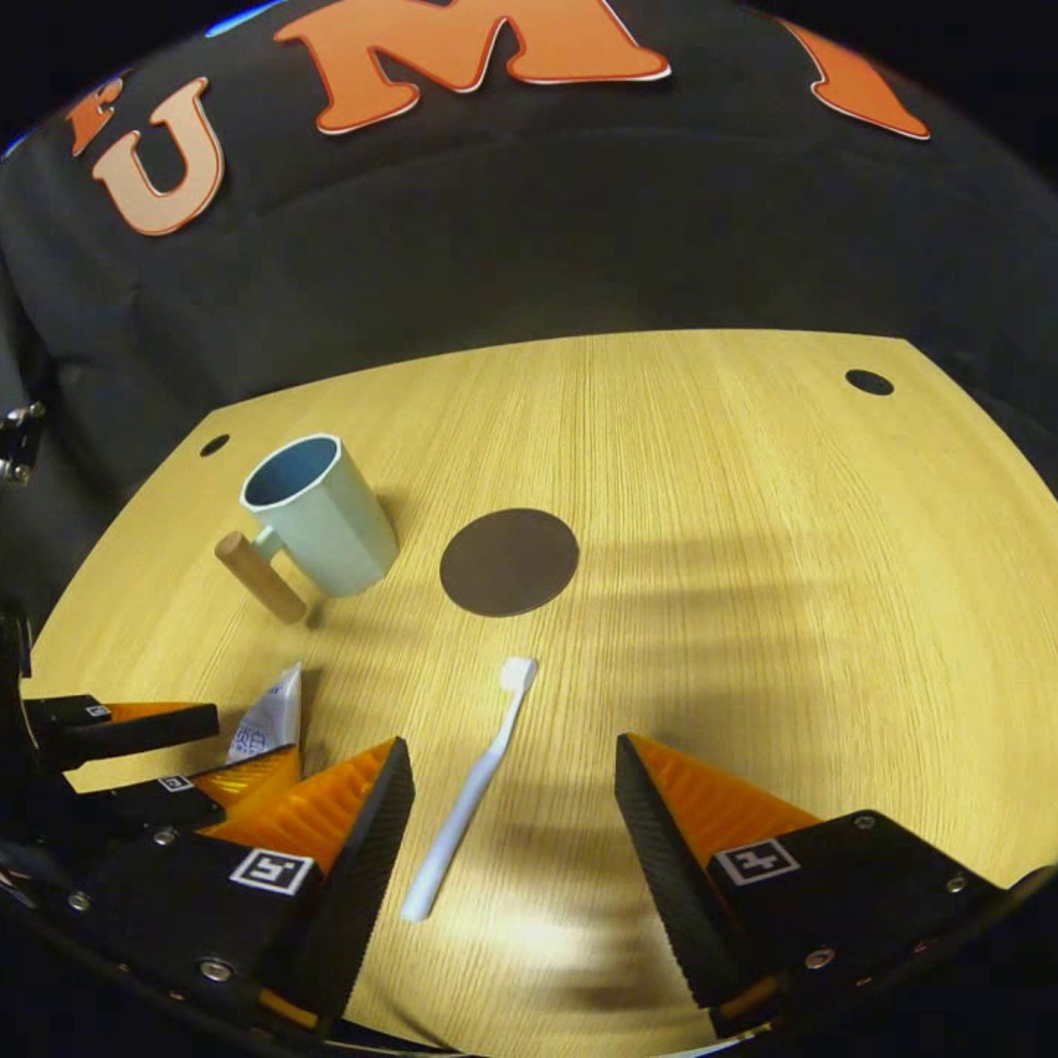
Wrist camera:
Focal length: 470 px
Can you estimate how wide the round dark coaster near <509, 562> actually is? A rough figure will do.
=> 4 inches
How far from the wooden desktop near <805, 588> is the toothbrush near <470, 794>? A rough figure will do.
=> 9 inches
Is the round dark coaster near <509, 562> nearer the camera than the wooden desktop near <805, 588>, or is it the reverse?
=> the wooden desktop
